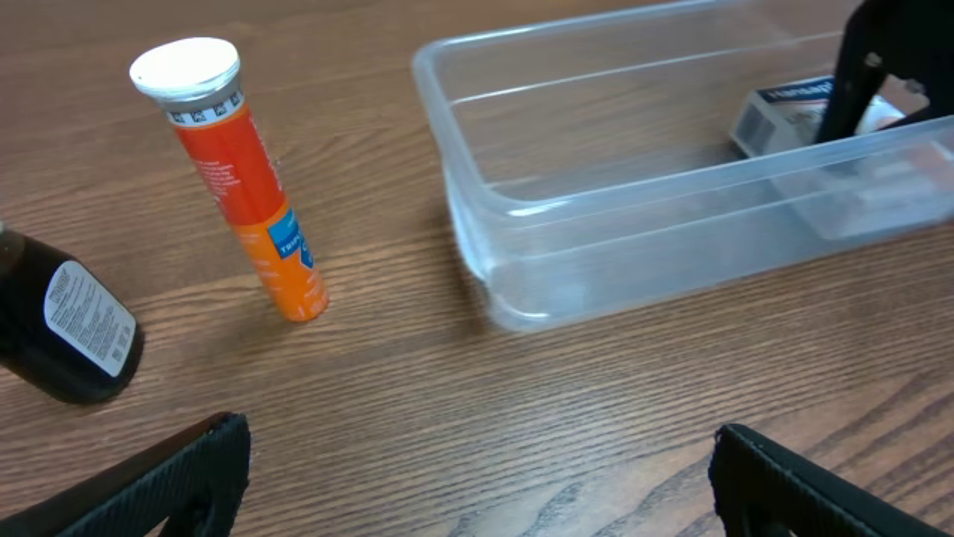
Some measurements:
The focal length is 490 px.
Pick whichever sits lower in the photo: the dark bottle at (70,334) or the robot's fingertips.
The robot's fingertips are lower in the photo.

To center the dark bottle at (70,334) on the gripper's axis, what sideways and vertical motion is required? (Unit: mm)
To line the gripper up with the dark bottle at (70,334) in its own frame, it should move 173 mm to the left and 42 mm down.

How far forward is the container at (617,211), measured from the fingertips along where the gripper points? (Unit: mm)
About 104 mm, forward only.

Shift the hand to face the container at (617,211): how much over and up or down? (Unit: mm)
53 mm to the right and 11 mm up to line up with the container at (617,211).

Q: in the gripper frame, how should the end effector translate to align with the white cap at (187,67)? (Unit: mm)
Translate 97 mm to the left and 62 mm up.

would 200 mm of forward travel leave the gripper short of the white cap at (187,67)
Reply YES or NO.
NO

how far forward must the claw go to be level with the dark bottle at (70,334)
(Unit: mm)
About 99 mm along the axis.

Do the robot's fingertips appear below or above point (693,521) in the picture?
The robot's fingertips appear above point (693,521) in the picture.

